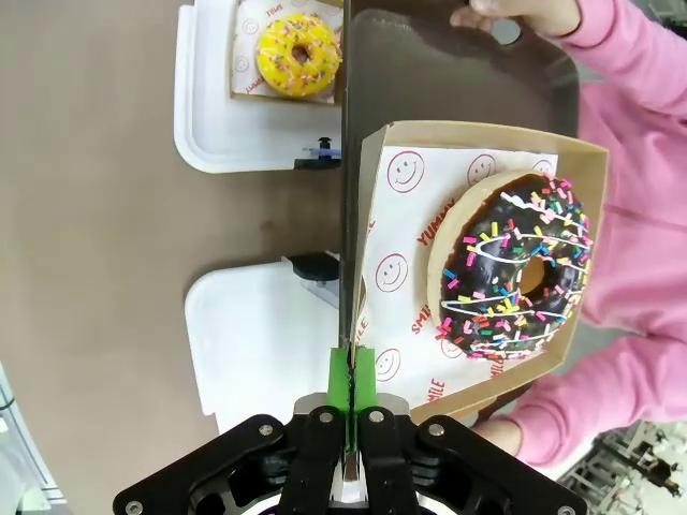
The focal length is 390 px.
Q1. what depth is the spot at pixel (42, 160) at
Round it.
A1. Roughly 30 cm.

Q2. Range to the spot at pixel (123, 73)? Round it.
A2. Maybe 32 cm.

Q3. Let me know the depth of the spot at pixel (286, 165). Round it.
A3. It's about 40 cm away.

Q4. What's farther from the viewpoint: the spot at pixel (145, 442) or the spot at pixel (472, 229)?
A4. The spot at pixel (145, 442) is further away.

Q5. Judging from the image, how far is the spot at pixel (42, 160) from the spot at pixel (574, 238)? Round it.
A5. 45 cm or so.

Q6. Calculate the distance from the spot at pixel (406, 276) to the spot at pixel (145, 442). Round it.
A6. Around 46 cm.

